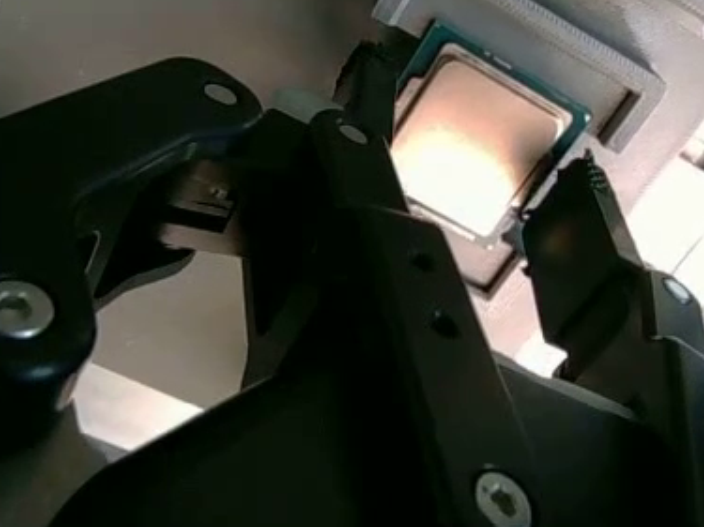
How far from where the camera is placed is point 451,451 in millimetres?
67

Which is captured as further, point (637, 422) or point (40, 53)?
point (40, 53)

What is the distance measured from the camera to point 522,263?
6.33 inches

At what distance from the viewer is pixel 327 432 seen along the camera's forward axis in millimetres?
74

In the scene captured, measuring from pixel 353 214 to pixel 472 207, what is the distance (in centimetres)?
6.7

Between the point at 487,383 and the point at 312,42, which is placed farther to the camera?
the point at 312,42

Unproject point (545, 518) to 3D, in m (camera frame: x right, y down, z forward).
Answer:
(0.017, 0.022, 0.066)

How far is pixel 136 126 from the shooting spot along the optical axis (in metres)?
0.10

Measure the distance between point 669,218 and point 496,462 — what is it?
12.6 cm

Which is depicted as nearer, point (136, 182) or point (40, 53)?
point (136, 182)

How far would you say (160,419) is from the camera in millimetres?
218

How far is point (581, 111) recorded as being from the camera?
0.467 feet

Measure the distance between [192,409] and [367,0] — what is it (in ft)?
0.41

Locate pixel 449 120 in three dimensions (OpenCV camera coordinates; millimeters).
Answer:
(19, -28, 144)

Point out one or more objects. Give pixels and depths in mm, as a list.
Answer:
- cpu (470, 135): 145 mm

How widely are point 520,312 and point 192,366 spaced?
0.281 ft

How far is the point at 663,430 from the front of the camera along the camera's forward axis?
0.09 meters

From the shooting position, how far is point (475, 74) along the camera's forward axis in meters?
0.14
